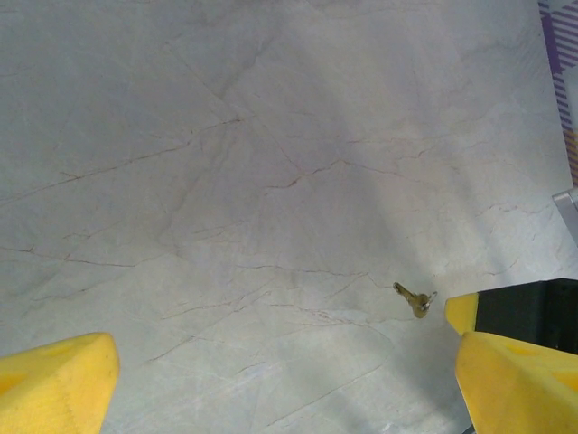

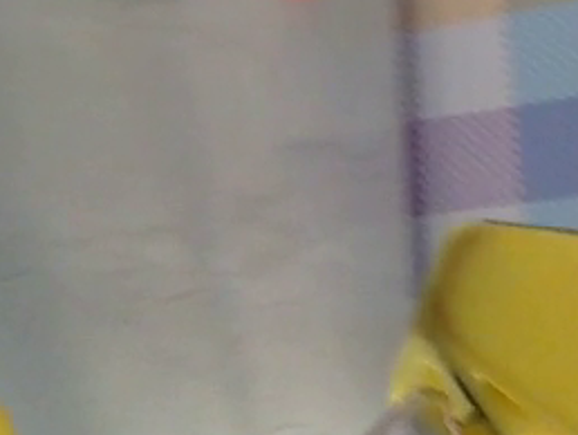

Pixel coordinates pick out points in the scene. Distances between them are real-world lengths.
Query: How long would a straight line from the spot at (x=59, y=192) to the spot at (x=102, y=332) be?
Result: Roughly 6.0 cm.
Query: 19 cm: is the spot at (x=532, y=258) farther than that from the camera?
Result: No.
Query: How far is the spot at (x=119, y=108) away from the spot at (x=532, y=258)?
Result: Roughly 31.1 cm.
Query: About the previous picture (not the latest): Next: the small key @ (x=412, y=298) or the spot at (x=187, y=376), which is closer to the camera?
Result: The spot at (x=187, y=376).
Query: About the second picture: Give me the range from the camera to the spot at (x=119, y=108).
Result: Roughly 39.5 cm.
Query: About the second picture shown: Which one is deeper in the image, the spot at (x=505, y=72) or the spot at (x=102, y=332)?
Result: The spot at (x=505, y=72).
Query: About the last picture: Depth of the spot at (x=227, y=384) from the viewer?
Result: Roughly 44.9 cm.
